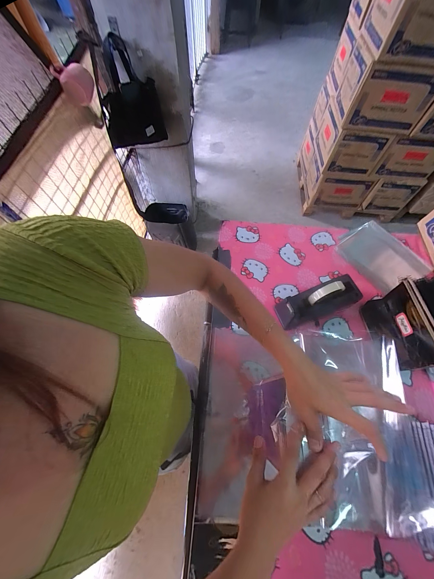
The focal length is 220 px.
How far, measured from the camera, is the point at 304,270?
71.9 cm

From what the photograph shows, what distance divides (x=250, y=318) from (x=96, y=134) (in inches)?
42.82

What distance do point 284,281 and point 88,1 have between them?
4.262ft

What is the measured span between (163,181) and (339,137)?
126.1 centimetres

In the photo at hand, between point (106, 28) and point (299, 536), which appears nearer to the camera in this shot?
point (299, 536)

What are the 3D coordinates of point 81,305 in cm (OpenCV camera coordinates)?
(-12.9, 1.5, 21.5)

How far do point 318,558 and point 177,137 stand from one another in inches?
64.45

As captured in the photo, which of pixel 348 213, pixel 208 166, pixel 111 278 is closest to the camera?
pixel 111 278

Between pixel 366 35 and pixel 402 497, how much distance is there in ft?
7.182

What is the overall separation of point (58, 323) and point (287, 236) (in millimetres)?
735

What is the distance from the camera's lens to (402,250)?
80.7cm

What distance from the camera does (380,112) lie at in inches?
54.23

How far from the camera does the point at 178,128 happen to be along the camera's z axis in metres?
1.209

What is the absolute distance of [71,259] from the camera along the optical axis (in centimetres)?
20.7

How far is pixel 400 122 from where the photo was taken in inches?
55.73

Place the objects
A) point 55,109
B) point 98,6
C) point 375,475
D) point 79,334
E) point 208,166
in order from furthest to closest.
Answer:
1. point 208,166
2. point 98,6
3. point 55,109
4. point 375,475
5. point 79,334

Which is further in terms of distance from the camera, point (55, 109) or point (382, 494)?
point (55, 109)

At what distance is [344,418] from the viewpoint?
29.8cm

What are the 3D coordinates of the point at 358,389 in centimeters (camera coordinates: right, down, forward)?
(21.2, 15.0, 32.5)

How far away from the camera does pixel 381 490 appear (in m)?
0.461

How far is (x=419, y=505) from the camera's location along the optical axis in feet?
1.328

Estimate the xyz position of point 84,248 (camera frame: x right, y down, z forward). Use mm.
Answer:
(-127, -39, 219)

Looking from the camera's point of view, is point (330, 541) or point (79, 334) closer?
point (79, 334)
